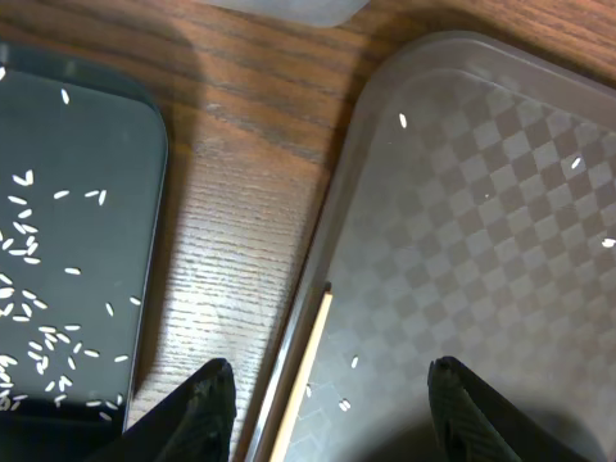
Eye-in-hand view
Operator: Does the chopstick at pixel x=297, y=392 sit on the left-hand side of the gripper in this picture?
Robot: Yes.
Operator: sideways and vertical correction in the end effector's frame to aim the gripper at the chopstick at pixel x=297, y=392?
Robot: Go 1.9 centimeters left and 10.7 centimeters down.
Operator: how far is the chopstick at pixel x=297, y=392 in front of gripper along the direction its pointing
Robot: Around 9.5 centimeters forward.
